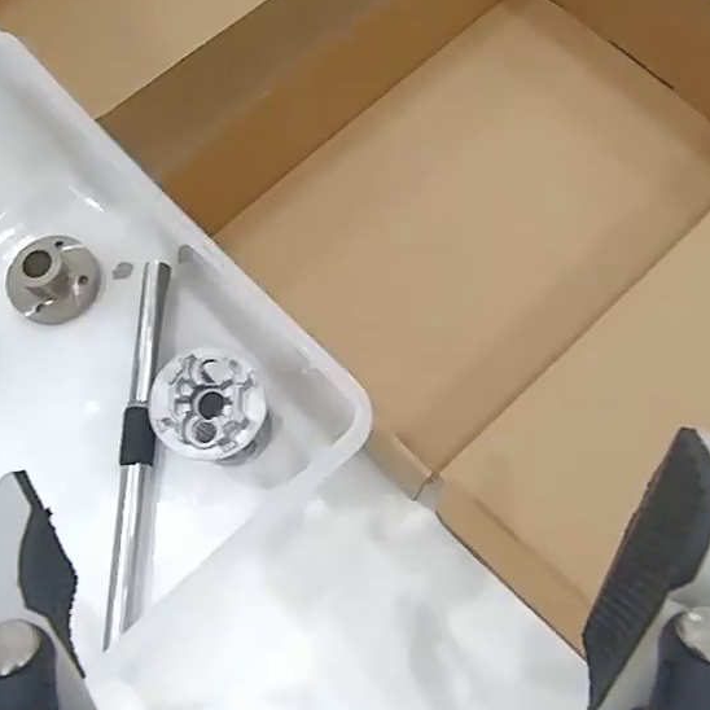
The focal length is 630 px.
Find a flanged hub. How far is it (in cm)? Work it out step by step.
Position in the image: (48, 277)
Edge pixels: (20, 312), (85, 247)
Span in the image = √((85 - 20)² + (312 - 247)²) = 92 px
Actual span ≈ 5.5 cm
Depth = focal length · actual span / span in the image = 630 · 5.5 / 92 = 37.7 cm
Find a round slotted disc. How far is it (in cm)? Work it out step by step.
Position in the image: (206, 406)
Edge pixels: (152, 395), (268, 416)
Span in the image = √((268 - 152)² + (416 - 395)²) = 118 px
Actual span ≈ 6.6 cm
Depth = focal length · actual span / span in the image = 630 · 6.6 / 118 = 35.2 cm
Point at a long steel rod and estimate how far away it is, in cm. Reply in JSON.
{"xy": [135, 452], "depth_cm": 34.2}
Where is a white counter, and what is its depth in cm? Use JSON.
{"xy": [363, 634], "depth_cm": 33.5}
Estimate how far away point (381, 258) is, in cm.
39.1
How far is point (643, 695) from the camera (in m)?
0.074
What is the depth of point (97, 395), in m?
0.361
